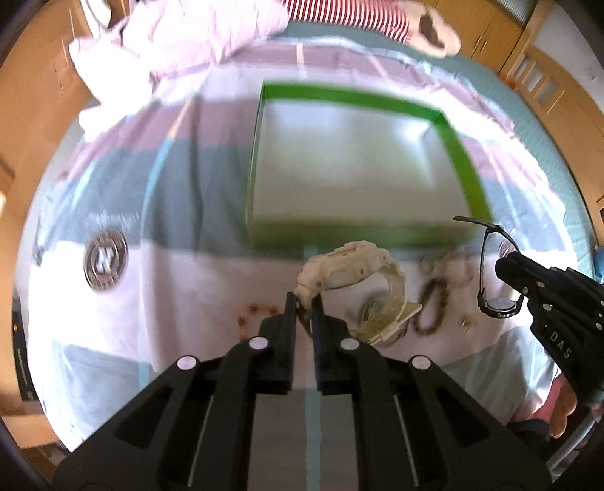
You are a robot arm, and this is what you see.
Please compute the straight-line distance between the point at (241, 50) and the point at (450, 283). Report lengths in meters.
Roughly 0.647 m

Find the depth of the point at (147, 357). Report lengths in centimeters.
Roughly 18.5 cm

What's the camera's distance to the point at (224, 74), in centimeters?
Roughly 37.2 cm

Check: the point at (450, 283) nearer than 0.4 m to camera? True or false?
True

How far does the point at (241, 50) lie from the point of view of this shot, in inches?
Roughly 16.4 in

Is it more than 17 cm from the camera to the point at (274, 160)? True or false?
True

